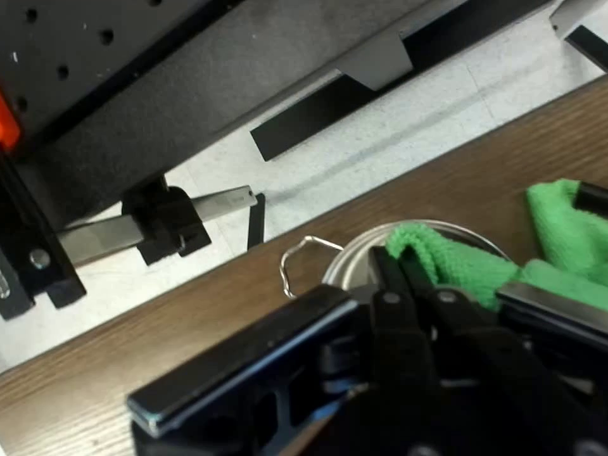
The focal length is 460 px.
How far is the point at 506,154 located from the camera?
23.4 centimetres

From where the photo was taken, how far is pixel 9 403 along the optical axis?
359mm

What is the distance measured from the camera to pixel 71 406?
0.343 metres

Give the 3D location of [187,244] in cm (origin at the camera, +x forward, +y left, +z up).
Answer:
(29.5, 7.3, -1.0)

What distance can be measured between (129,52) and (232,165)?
3.065ft

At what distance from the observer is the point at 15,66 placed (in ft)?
0.669

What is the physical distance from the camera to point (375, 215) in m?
0.259

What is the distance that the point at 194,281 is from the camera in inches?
11.72

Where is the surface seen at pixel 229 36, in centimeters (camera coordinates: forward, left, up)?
(18.9, 3.0, 7.7)

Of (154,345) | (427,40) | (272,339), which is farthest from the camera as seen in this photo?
(427,40)

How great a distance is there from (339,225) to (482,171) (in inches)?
3.23

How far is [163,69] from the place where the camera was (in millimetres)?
199

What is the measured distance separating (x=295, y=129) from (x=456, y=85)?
358 mm

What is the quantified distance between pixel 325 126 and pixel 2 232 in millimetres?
897

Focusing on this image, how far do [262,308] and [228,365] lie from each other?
0.624 ft

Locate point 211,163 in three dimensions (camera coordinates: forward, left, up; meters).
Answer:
(1.127, 0.221, 0.156)

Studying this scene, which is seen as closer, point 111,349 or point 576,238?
point 576,238

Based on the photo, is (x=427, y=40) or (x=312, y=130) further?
(x=312, y=130)

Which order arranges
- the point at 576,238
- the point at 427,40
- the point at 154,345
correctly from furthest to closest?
1. the point at 427,40
2. the point at 154,345
3. the point at 576,238

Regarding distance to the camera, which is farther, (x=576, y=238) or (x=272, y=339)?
(x=576, y=238)

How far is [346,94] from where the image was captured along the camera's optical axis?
1016mm

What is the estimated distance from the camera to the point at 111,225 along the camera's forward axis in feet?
0.821

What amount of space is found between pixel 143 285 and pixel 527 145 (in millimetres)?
1081
